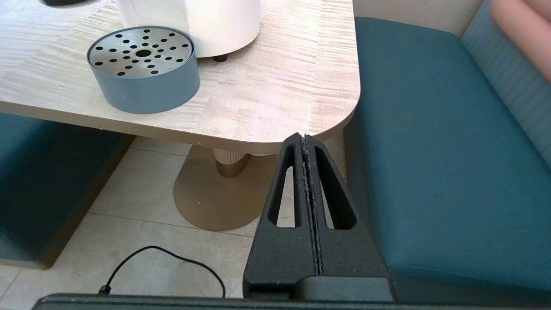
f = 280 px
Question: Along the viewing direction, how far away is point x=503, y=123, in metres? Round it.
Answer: That's 0.86m.

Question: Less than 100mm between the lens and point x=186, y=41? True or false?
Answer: False.

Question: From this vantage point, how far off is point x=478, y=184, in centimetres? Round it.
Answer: Looks like 69cm.

